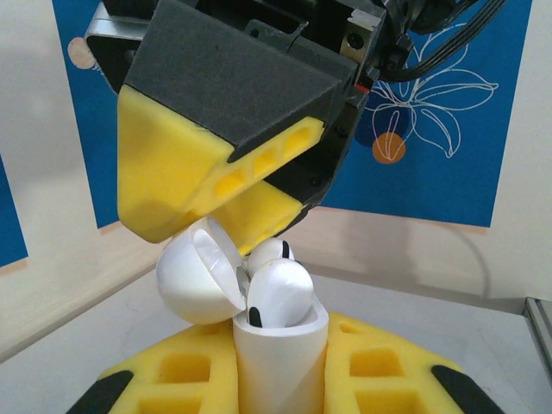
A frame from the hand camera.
Depth-wise, the point at 34,207 or the white charging case at 279,366: which comes first?
The white charging case at 279,366
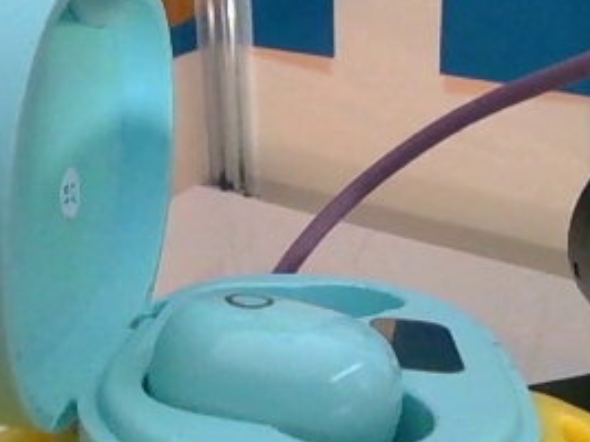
Depth-wise, the point at 142,334 or the point at 297,25: which comes first?
The point at 142,334
